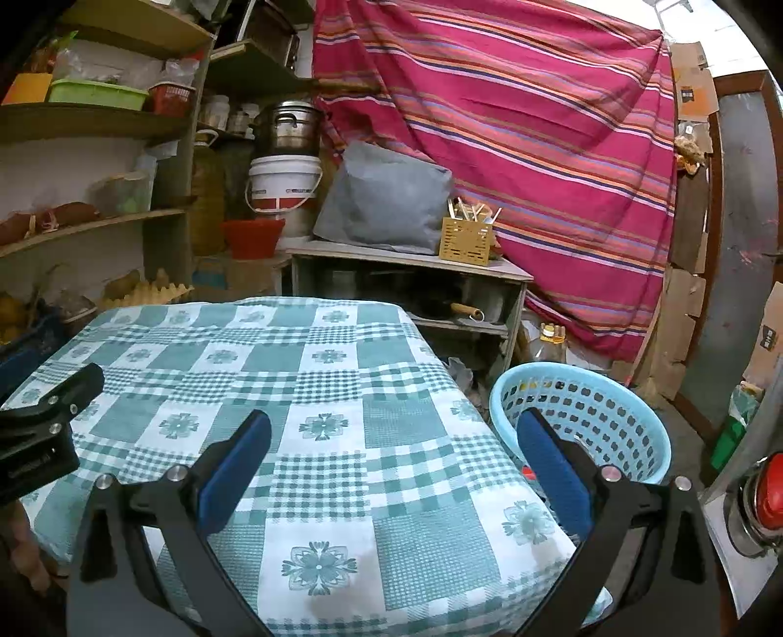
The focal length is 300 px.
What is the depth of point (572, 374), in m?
0.39
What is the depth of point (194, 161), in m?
0.74
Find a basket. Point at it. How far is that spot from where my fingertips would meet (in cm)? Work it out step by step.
Where the fingertips would meet: pixel (395, 404), depth ≈ 12.9 cm
Basket: pixel (466, 242), depth ≈ 87.4 cm
Ahead = object depth - fingertip depth = 87.4 - 12.9 = 74.5 cm
Right of the fingertips ≈ 22.1 cm
Down from the fingertips ≈ -27.7 cm
Total distance = sqrt(ahead^2 + right^2 + down^2) = sqrt(74.5^2 + 22.1^2 + (-27.7)^2) = 82.5 cm
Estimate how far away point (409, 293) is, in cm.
110.4
